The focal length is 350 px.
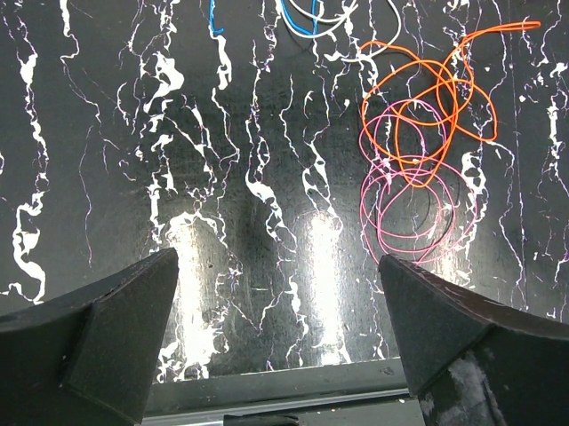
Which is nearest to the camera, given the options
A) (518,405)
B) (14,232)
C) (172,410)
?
(518,405)

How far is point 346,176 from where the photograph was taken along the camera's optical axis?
34.1 centimetres

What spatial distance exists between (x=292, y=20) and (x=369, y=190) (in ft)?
0.601

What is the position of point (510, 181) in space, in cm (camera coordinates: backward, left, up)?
(-35.8, -23.4, 3.6)

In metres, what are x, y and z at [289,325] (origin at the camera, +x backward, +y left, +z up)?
(-0.335, -0.003, -0.105)

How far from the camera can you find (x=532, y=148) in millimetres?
360

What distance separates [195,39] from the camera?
329 millimetres

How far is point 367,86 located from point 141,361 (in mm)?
320

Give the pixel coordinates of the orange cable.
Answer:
(425, 89)

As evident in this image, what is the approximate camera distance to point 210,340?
0.327 m

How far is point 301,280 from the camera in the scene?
1.102 feet

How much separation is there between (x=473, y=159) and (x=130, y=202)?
13.48 inches

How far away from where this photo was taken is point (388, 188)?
343 millimetres

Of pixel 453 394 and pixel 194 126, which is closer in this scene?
pixel 453 394

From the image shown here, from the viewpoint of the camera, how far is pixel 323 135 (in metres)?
0.339

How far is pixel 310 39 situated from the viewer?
0.339 m

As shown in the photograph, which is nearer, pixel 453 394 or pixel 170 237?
pixel 453 394

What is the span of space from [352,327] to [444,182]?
0.174 m
